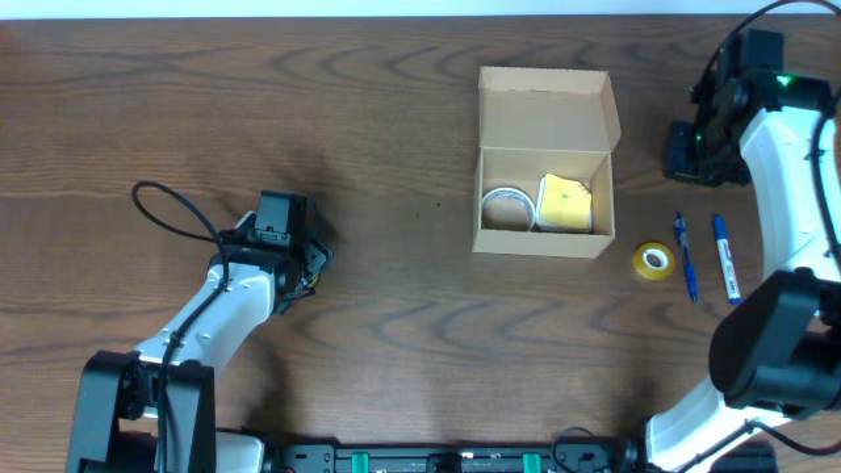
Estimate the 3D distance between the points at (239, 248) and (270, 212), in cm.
6.6
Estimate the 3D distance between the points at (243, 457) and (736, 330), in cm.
49.5
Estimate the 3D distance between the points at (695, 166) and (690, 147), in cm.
2.3
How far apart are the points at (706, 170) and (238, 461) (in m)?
0.621
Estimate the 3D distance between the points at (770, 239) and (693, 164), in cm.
24.1
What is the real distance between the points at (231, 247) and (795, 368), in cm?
53.9
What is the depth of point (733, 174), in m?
0.723
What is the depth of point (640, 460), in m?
0.690
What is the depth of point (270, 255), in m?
0.646
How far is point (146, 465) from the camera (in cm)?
43.7
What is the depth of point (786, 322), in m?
0.440
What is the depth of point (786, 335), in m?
0.445
